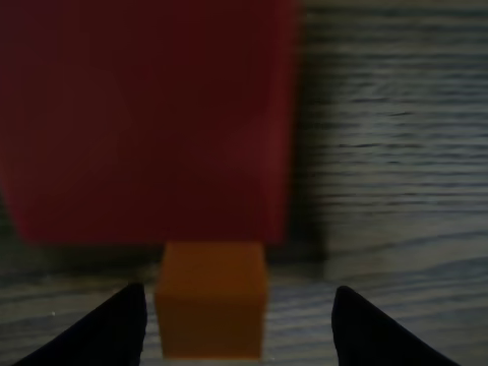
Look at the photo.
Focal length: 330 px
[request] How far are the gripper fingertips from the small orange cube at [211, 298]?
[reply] 24 mm
